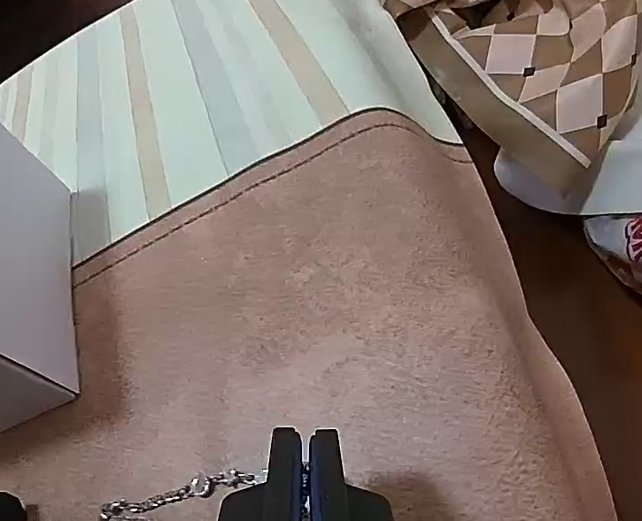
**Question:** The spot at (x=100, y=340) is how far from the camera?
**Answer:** roughly 20.6 centimeters

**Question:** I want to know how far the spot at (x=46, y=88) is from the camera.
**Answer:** roughly 34.0 centimeters

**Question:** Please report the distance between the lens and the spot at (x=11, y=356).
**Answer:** roughly 16.4 centimeters

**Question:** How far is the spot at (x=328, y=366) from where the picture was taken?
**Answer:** roughly 17.1 centimeters

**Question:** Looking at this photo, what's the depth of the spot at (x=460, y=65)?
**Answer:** roughly 58.0 centimeters

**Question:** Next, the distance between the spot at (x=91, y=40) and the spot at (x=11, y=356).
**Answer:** roughly 27.9 centimeters

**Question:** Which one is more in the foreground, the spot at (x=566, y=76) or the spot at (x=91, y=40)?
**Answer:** the spot at (x=91, y=40)

